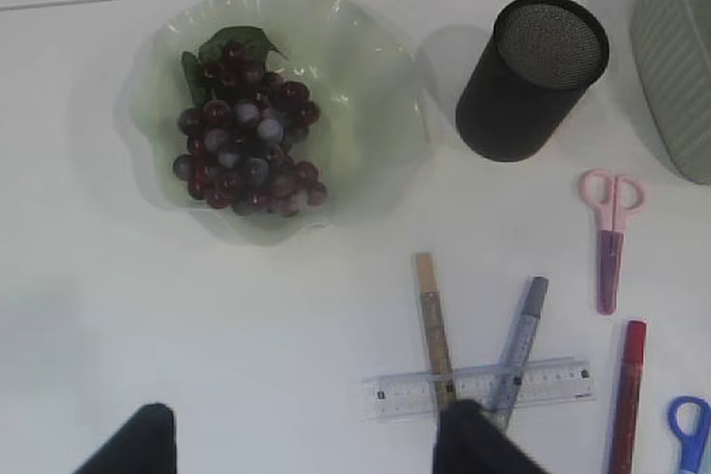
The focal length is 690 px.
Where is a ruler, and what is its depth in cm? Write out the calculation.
Position in the image: (556, 381)
Endpoints: (365, 400), (591, 378)
Size in pixels = √((591 − 365)² + (400 − 378)²) = 227 px
Physical size ≈ 16.7 cm
Distance = focal length × physical size / size in pixels = 690 × 16.7 / 227 = 50.8 cm
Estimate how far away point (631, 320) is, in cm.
52.6
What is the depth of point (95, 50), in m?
0.585
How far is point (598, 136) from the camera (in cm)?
58.5
